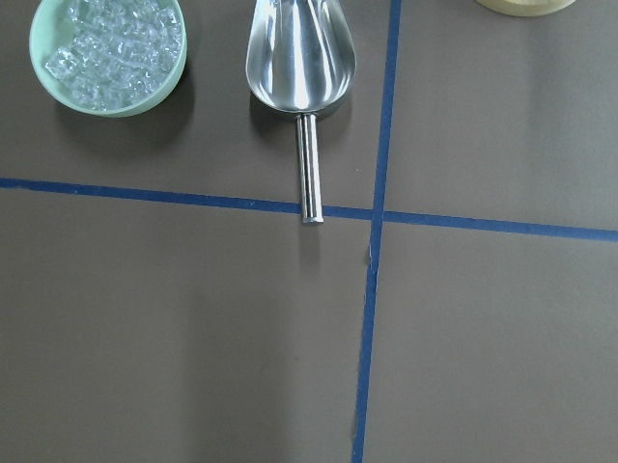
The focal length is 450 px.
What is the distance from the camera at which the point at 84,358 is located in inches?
16.20

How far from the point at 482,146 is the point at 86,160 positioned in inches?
14.74

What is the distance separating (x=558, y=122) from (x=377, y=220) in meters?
0.192

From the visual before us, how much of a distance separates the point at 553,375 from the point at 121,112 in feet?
1.437

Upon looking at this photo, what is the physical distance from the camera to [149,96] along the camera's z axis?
37.0 centimetres

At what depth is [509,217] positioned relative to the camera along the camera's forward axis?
40.9 cm

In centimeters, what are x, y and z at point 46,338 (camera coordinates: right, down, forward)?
(-24.5, 10.1, 41.4)

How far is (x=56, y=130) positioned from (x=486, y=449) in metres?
0.495

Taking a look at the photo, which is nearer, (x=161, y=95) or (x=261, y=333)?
(x=161, y=95)

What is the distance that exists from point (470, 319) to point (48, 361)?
389 millimetres

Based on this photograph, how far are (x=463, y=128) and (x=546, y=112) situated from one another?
0.078m

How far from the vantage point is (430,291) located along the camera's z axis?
40.6cm

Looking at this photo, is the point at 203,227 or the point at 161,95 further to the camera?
the point at 203,227

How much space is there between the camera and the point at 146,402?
406 mm

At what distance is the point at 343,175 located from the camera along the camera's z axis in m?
0.417

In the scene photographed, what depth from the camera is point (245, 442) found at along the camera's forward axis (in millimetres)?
401

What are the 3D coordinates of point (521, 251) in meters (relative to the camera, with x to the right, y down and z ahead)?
(0.192, 0.019, 0.406)

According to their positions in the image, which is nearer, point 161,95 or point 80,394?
point 161,95

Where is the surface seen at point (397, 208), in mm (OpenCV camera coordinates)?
(81, -20, 413)

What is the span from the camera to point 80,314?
16.34 inches

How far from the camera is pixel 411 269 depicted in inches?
16.07
